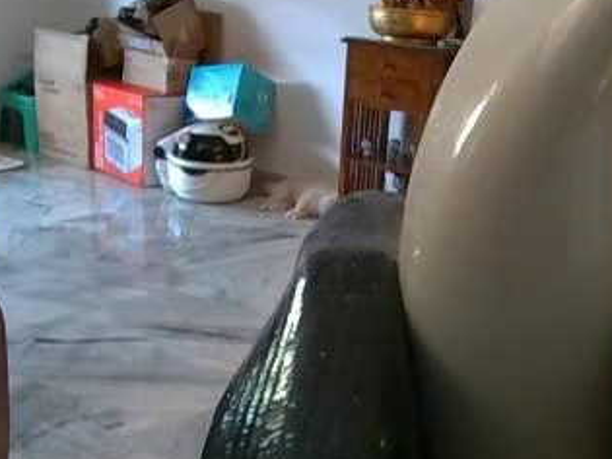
Tell me the distance between the camera and the dustpan handle at (x=546, y=214).
1. 0.04 metres
2. 0.06 metres
Answer:
2. 0.06 metres
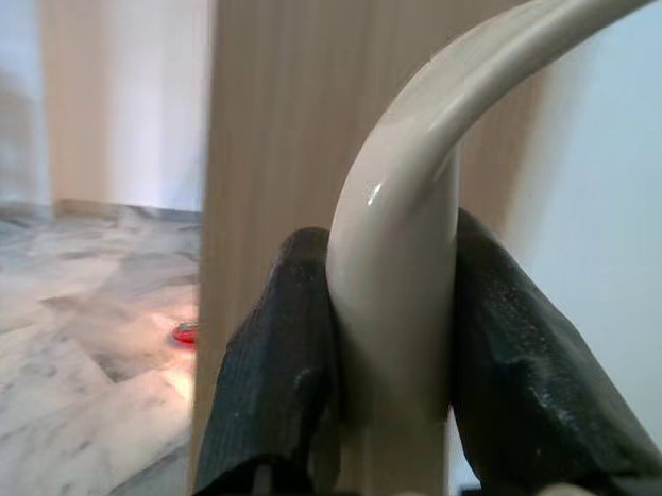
Tell me the distance between the camera and the point at (x=418, y=339).
1. 0.02 metres
2. 0.07 metres
3. 0.03 metres
4. 0.01 metres
Answer:
2. 0.07 metres
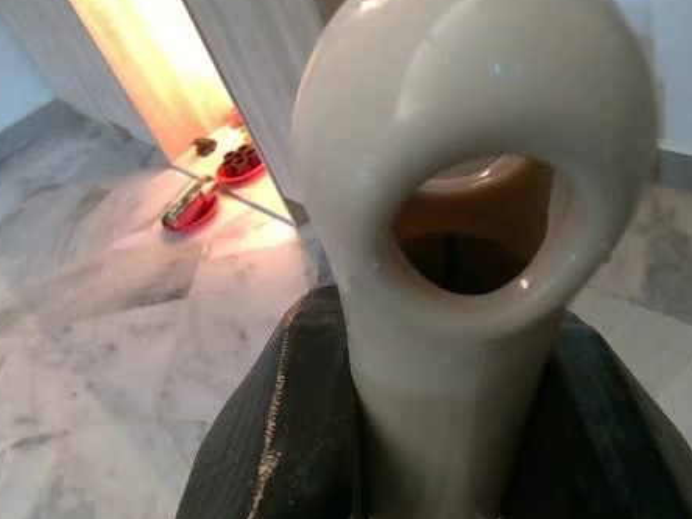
Tell me the distance between the camera and the point at (x=407, y=440).
1. 0.04 metres
2. 0.07 metres
Answer:
2. 0.07 metres
